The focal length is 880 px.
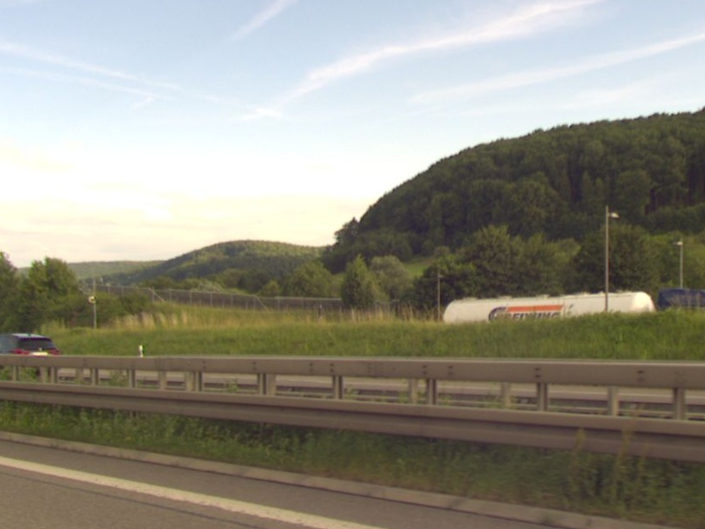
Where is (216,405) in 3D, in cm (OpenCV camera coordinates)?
(-163, 167, 1072)

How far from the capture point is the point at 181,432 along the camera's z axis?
38.0 feet

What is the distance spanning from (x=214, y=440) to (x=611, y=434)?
541 centimetres

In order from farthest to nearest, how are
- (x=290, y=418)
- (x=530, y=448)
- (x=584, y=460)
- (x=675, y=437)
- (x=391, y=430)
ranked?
(x=290, y=418), (x=391, y=430), (x=530, y=448), (x=584, y=460), (x=675, y=437)

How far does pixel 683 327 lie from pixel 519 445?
2285cm

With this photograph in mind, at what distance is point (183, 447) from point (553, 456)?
4.98 m

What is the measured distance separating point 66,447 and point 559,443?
7499mm

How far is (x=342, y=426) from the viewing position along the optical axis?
9093mm

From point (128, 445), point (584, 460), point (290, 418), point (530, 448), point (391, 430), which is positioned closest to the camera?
point (584, 460)

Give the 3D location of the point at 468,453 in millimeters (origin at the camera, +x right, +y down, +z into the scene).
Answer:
(1121, 1753, 8297)

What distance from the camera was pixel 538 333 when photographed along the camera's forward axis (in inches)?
1276

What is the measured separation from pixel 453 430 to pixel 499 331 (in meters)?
26.4

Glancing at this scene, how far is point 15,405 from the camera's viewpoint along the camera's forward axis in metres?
15.1

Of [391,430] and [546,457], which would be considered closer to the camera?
[546,457]

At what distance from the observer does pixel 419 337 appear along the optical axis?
36676 millimetres

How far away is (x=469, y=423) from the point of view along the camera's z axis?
8.00 meters

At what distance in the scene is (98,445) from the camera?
11.8 m

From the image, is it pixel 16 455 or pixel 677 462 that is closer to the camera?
pixel 677 462

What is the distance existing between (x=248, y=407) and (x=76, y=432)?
3476 millimetres

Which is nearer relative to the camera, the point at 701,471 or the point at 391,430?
the point at 701,471

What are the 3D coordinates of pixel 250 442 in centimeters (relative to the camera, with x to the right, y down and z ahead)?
(-122, 209, 1058)

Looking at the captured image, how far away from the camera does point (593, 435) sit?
23.0 ft

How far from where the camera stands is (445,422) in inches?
322
